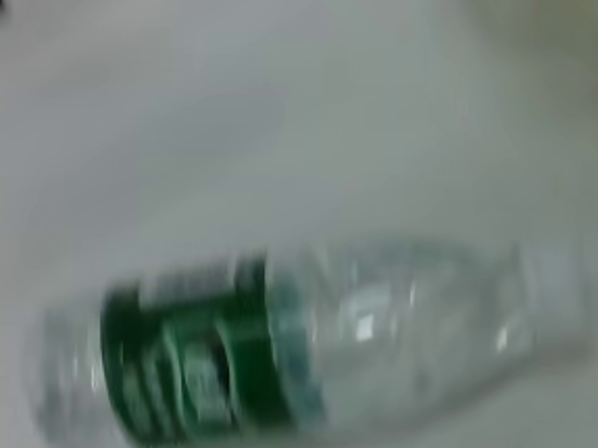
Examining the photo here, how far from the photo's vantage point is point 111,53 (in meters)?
0.607

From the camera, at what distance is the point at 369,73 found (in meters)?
0.546

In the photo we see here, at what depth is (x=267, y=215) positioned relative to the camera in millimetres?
506

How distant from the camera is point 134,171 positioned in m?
0.549

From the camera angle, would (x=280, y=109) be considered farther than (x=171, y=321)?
Yes

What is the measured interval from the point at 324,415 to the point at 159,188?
16.5cm

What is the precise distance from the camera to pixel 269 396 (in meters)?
0.403

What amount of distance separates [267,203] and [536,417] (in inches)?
6.03

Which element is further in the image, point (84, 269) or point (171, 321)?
point (84, 269)

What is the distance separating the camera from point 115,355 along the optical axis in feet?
1.355

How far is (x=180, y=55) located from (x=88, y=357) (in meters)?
0.214

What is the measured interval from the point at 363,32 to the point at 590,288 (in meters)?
0.182

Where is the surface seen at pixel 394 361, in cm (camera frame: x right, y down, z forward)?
(3.1, 4.5, 40.7)

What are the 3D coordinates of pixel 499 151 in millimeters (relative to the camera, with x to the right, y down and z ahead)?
(78, -29, 489)

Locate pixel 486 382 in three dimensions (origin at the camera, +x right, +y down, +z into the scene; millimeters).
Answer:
(64, 54, 425)

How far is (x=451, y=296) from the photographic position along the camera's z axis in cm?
42.3

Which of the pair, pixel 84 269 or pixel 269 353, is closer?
pixel 269 353

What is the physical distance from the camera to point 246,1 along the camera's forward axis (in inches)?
23.79

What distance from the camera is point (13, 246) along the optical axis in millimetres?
542

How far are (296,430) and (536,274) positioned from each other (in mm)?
105

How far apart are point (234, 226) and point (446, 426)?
0.135 meters
